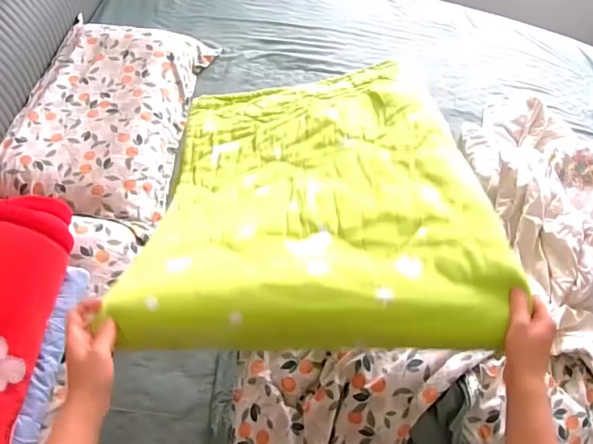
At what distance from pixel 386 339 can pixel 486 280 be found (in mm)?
137

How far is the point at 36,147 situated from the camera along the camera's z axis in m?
1.059

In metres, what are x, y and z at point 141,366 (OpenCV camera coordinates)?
(-0.313, 0.288, 0.935)

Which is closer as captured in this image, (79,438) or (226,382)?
(79,438)

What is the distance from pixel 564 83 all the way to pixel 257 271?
159.1cm

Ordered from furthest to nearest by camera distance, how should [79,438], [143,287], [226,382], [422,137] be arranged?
[226,382]
[422,137]
[143,287]
[79,438]

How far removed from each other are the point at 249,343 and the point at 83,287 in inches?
20.00

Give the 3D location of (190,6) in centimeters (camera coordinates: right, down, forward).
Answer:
(-34.2, -73.5, 152.7)

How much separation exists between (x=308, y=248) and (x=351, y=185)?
0.461ft

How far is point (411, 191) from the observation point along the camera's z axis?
66.0 centimetres

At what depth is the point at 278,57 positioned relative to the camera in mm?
1434

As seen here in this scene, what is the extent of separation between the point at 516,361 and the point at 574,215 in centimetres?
75.0

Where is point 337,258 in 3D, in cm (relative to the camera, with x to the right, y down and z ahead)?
(4.8, 4.2, 57.7)

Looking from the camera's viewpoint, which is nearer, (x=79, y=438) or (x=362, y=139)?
(x=79, y=438)

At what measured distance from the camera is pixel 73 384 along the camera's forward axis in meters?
0.460

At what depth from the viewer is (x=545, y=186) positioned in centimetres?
112.7

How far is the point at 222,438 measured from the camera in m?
0.871

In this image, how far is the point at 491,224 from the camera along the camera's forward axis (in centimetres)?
60.6

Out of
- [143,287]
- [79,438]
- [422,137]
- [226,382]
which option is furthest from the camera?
[226,382]

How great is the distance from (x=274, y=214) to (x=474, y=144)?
78.5 centimetres

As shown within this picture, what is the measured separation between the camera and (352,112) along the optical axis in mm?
835

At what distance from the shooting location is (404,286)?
539 millimetres
